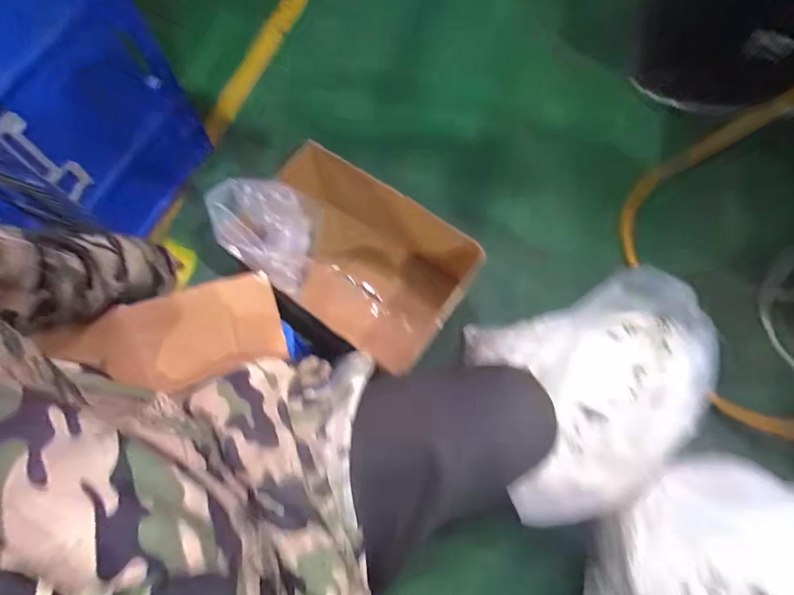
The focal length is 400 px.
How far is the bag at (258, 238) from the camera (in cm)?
73.5
